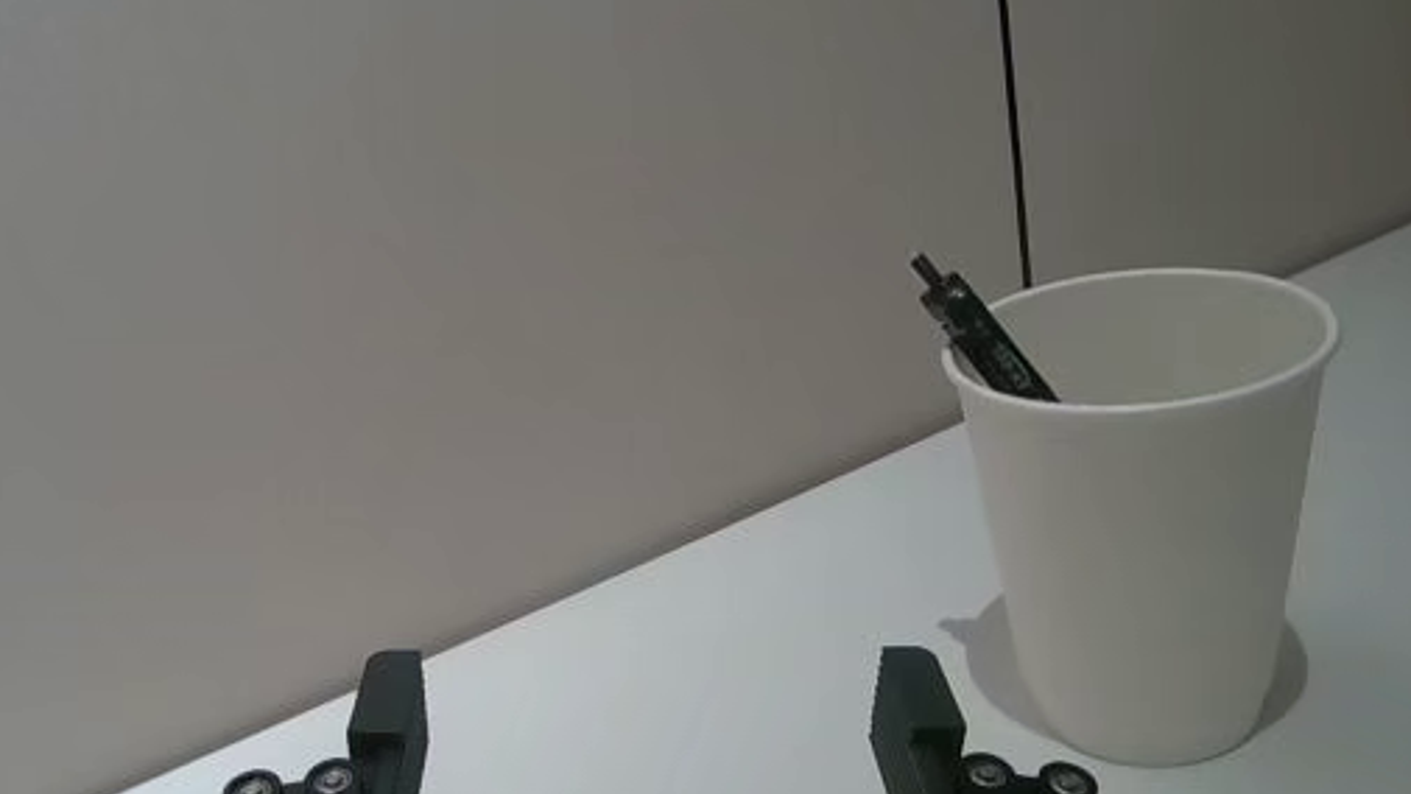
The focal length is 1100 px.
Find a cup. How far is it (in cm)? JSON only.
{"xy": [1146, 493], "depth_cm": 24.5}
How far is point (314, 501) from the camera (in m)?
0.391
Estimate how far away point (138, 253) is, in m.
0.341
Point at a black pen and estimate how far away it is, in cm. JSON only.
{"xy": [959, 311], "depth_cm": 27.7}
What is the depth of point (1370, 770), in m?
0.273
